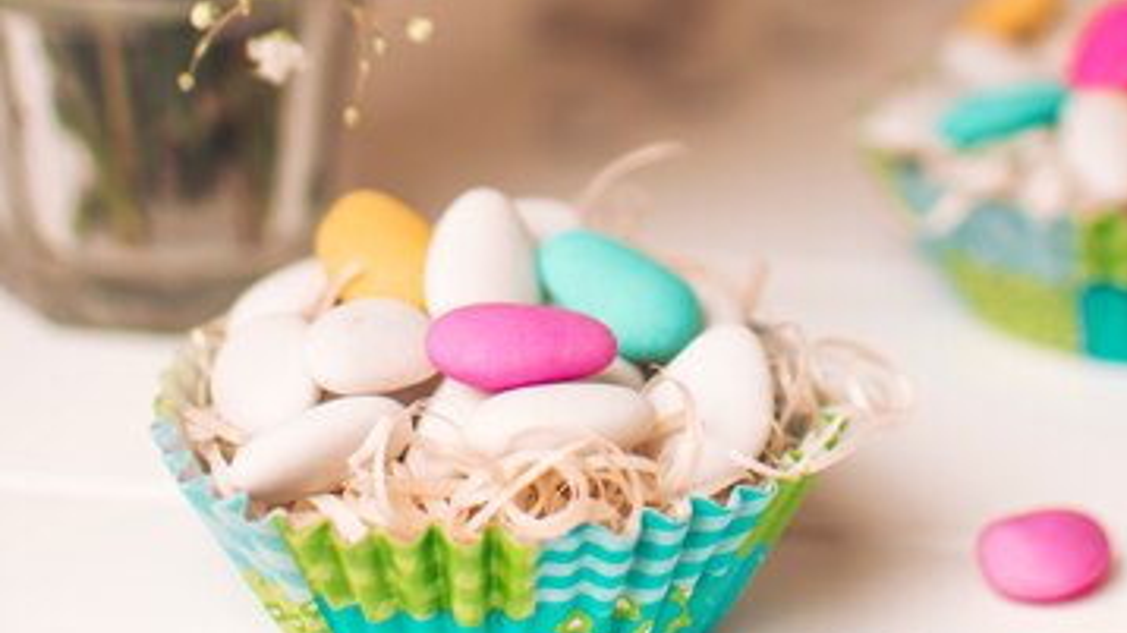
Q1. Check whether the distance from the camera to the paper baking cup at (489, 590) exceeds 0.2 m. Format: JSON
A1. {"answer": true}

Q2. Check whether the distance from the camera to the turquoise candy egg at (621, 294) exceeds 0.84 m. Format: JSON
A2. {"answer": false}

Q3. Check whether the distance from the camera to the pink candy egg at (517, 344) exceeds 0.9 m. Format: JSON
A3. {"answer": false}

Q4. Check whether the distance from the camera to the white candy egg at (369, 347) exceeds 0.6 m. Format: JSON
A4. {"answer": false}

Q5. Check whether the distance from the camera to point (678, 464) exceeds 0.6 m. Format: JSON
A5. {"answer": false}

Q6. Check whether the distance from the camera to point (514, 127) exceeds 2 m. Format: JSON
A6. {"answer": false}

